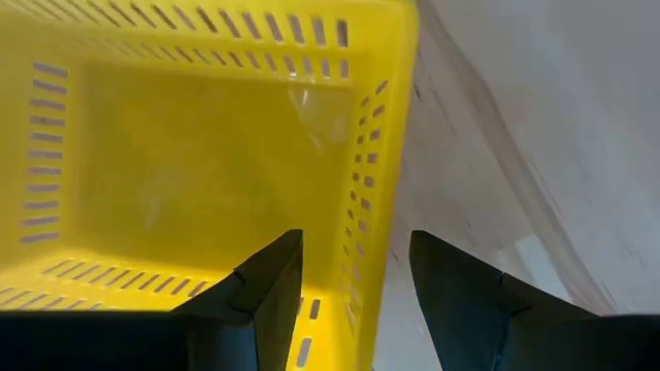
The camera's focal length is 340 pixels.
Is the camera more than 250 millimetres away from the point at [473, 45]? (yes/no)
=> no
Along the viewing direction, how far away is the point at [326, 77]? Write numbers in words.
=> one hundred forty-one millimetres
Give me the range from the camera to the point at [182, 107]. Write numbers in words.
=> one hundred fifty-two millimetres
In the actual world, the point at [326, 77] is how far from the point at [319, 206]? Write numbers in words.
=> fifty-five millimetres
